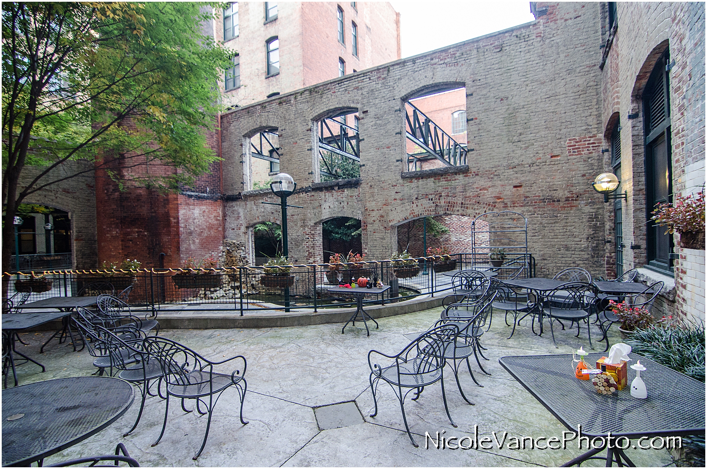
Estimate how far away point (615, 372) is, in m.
1.99
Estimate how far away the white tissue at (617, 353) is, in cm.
205.3
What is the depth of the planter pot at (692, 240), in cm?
328.3
